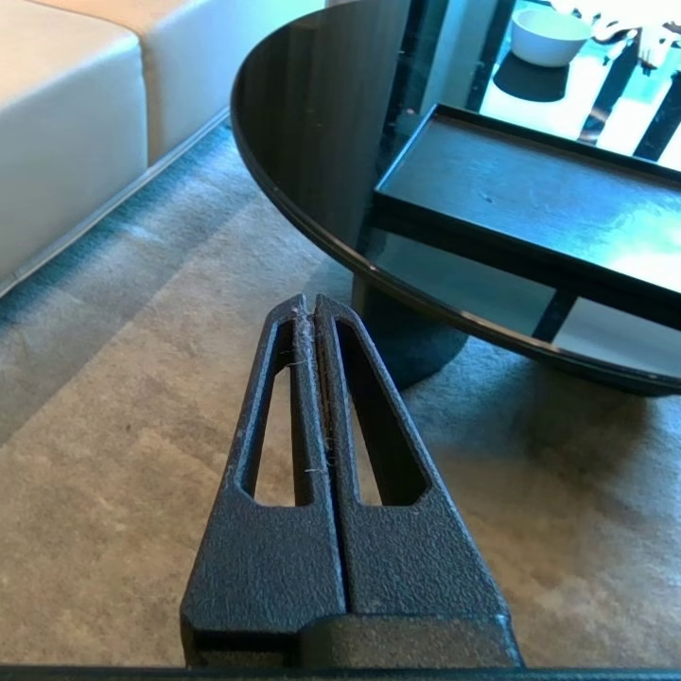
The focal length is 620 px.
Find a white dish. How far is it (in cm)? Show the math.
Position in the image: (549, 34)
Edge pixels: (512, 32), (583, 44)
Size in the image = sqrt((583 - 512)**2 + (44 - 32)**2) = 72 px
Real size ~ 10.6 cm
Depth = focal length * real size / size in the image = 620 * 10.6 / 72 = 91.3 cm
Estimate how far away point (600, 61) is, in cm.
97.5
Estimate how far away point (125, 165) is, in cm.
116.9
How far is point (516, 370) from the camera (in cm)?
108.6
